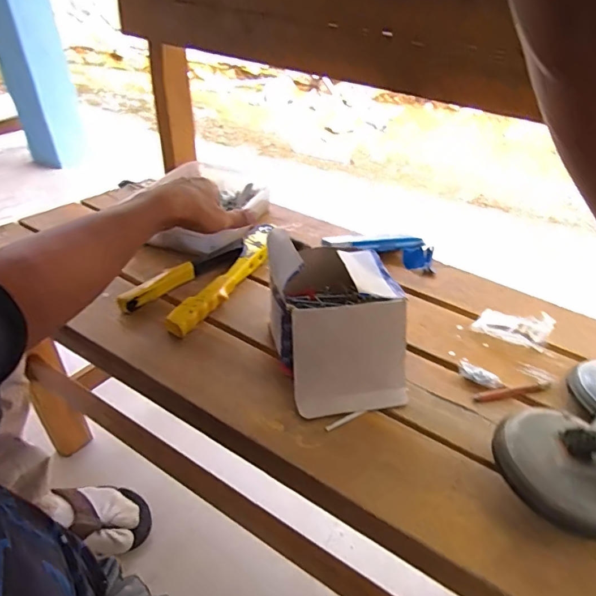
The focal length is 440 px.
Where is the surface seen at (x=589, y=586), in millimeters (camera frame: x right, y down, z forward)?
(211, 210, 293)

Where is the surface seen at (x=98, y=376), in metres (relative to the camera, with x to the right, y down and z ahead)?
(-0.363, 0.149, 0.846)

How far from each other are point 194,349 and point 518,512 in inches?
13.71

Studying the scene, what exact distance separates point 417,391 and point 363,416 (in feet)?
0.227

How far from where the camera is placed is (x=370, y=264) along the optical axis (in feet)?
1.554

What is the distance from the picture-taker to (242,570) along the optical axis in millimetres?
697

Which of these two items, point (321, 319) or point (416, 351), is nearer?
point (321, 319)

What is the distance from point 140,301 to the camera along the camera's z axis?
1.761 feet

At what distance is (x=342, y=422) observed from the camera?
1.340 feet

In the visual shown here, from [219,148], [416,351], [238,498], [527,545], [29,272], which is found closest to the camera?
[527,545]

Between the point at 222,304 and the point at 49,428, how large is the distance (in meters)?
0.457

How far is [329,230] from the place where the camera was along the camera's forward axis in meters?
0.716

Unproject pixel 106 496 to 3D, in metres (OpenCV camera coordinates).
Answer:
(-0.320, 0.337, 0.761)

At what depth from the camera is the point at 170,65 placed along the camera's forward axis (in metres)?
0.714

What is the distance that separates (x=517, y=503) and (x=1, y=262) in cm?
46.1

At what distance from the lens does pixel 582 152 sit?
0.197 metres

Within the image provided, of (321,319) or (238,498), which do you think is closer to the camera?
(321,319)

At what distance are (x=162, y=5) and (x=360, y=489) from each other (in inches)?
26.36

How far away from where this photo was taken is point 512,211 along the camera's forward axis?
2173 mm

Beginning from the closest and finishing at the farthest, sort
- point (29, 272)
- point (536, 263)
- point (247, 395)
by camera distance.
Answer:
point (29, 272) < point (247, 395) < point (536, 263)

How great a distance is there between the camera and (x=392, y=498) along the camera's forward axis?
1.146 feet

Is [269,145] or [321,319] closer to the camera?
[321,319]

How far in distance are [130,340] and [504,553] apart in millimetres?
415
